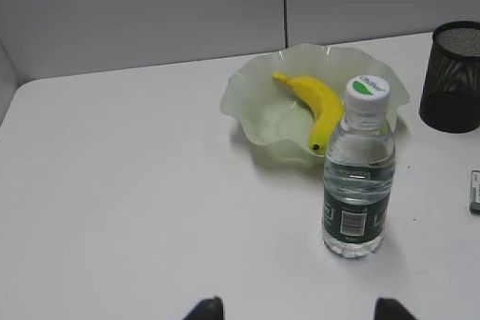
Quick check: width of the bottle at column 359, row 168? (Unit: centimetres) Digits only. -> 5.5
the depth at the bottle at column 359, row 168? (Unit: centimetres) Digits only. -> 35.3
